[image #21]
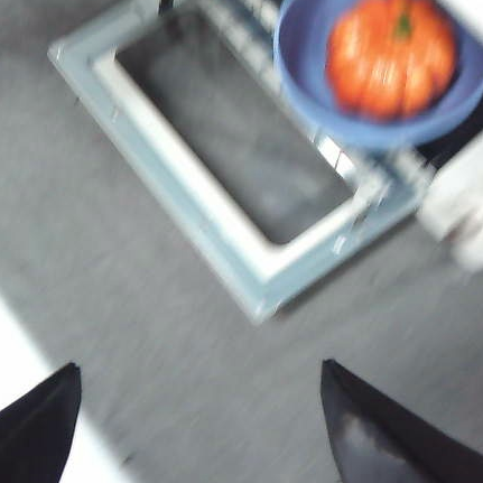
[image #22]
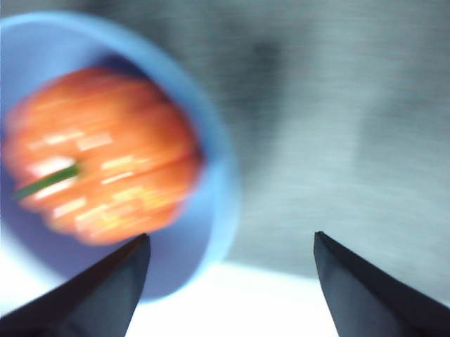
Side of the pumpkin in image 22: left.
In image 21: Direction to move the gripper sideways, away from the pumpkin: left.
